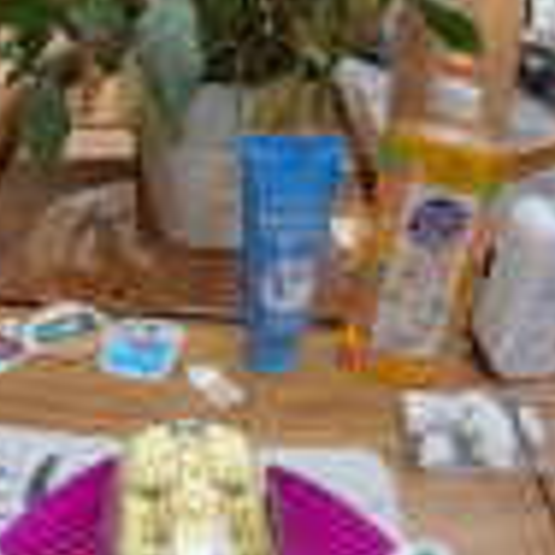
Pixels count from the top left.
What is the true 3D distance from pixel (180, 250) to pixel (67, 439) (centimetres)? 57 cm
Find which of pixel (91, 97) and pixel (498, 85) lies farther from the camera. pixel (498, 85)
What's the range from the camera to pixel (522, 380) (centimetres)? 37 cm
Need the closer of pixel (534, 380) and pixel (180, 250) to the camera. pixel (534, 380)
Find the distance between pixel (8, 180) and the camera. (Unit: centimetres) 126 cm
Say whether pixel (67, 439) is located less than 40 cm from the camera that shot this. yep
